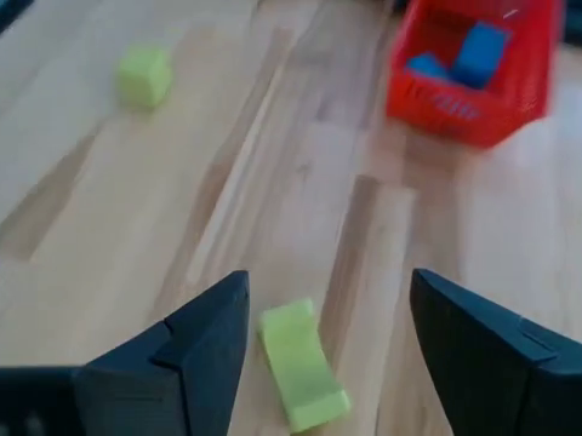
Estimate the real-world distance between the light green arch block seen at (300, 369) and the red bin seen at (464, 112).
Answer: around 21.4 centimeters
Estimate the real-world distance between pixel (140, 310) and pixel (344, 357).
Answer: around 12.4 centimeters
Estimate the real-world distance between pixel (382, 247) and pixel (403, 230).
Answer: around 2.1 centimeters
